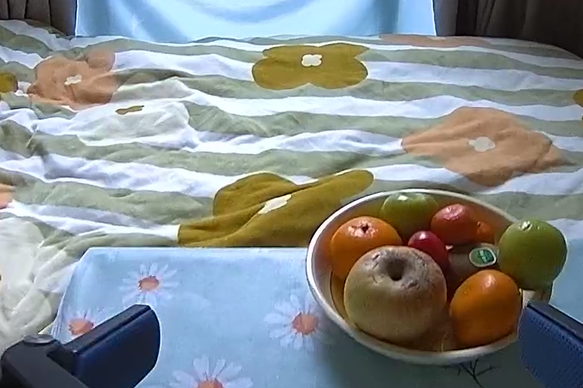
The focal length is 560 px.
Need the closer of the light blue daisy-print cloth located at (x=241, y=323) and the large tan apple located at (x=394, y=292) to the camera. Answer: the large tan apple
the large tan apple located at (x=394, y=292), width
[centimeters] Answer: 7.4cm
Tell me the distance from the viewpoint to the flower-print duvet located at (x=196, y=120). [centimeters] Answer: 108.5cm
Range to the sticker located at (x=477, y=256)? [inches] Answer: 17.1in
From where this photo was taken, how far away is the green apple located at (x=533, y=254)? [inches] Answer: 15.8in
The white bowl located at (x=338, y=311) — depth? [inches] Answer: 16.7in
